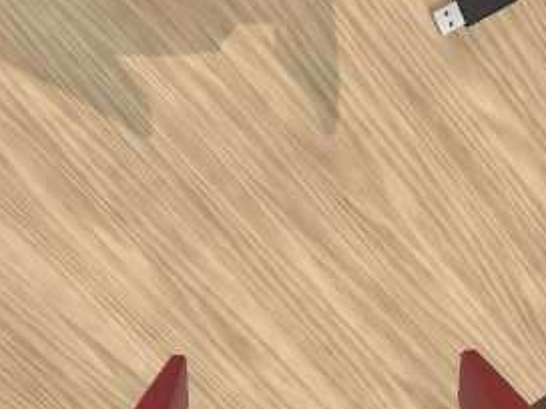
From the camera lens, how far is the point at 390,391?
1.025ft

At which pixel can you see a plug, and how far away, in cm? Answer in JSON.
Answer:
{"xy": [480, 1], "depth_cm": 22.5}

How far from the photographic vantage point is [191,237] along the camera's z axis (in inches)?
10.88

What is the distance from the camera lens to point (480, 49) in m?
0.242

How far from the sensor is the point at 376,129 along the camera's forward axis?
25.6 centimetres

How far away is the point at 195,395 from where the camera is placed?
0.312m

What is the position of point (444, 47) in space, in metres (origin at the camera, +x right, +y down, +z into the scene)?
(0.083, -0.076, 0.241)

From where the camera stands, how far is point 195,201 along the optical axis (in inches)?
10.60

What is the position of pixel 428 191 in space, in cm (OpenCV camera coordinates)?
(8.1, -0.7, 26.8)

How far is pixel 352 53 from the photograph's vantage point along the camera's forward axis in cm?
24.2

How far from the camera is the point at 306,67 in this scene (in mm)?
245
